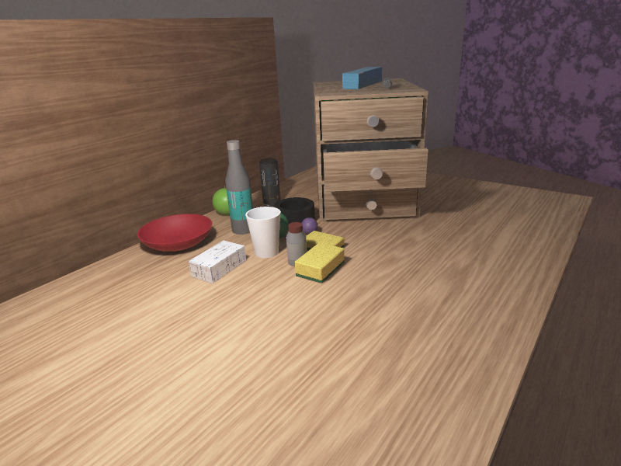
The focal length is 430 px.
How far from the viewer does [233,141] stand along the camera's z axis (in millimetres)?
1027

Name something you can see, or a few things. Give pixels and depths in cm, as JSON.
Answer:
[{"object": "can", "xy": [269, 181], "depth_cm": 122.8}, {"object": "sponge", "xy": [320, 262], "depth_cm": 87.6}, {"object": "bottle", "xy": [237, 189], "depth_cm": 105.0}, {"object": "box", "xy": [217, 261], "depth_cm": 89.4}]

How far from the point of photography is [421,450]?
1.704ft

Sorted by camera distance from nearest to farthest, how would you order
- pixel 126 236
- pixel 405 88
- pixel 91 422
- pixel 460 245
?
pixel 91 422 → pixel 460 245 → pixel 405 88 → pixel 126 236

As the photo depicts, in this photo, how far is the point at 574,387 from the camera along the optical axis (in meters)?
1.460

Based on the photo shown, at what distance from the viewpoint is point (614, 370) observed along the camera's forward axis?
1523mm

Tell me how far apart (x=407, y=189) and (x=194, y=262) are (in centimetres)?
55.6

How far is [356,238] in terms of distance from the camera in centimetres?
105.2

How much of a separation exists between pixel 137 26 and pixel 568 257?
1.262m

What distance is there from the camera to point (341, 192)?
1.103m

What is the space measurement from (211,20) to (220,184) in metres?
0.553

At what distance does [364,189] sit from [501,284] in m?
0.368

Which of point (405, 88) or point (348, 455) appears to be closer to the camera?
point (348, 455)

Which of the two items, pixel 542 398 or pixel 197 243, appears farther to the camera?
pixel 542 398

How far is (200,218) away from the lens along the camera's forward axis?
43.93 inches

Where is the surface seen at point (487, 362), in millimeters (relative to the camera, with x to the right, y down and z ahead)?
(265, 194, 648)

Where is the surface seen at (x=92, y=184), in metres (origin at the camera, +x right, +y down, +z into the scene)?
(-0.617, -0.138, 1.224)

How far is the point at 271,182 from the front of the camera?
123.1 centimetres
